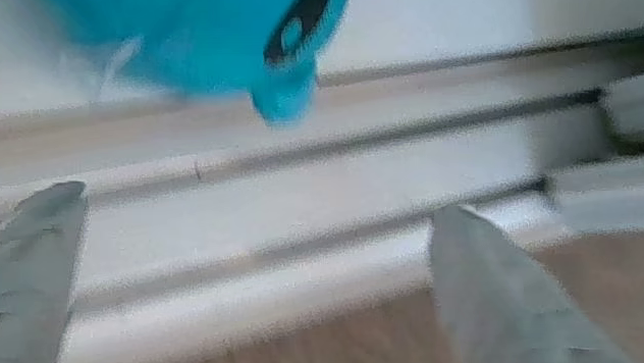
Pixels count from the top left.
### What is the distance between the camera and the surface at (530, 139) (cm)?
Close to 39.5 cm.

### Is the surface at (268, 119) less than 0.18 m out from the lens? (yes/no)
no

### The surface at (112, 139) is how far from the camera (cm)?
I'd say 26.4 cm.

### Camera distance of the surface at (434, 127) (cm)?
Close to 35.8 cm.

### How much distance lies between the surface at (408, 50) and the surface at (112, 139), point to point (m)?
Around 0.161 m.

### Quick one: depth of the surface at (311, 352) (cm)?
Maybe 37.5 cm.

